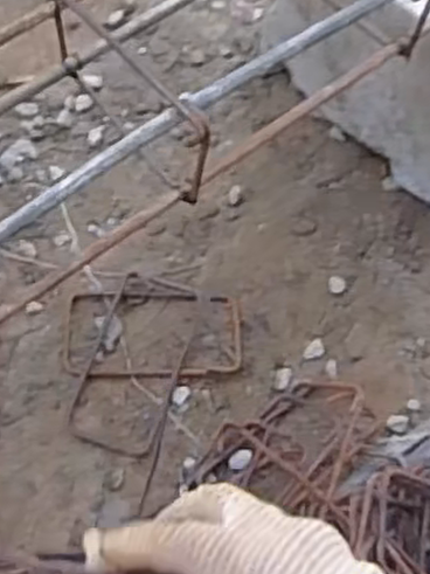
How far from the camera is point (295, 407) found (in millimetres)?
693

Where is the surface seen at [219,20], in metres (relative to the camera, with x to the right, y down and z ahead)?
(0.003, -0.267, 0.851)

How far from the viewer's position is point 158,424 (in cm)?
68.2

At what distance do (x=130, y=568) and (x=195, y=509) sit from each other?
0.141 feet

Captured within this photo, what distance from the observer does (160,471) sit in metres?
0.67

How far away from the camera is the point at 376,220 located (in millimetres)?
783

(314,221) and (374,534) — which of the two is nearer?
(374,534)

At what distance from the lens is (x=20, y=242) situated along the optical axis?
2.387 ft

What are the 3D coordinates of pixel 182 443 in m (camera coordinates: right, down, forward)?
(-0.027, 0.127, 0.679)

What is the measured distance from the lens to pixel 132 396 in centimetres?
68.6

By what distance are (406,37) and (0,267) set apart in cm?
37.4

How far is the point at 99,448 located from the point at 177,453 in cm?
6.2

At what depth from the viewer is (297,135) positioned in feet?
2.69

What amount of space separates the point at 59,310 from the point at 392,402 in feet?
0.95

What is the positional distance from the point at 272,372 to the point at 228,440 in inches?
2.97

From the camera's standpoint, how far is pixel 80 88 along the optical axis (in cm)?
82.5

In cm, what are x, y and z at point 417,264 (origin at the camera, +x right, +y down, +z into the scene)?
(18.3, -1.9, 77.2)

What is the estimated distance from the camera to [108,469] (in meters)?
0.67

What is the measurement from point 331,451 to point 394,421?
0.08 meters
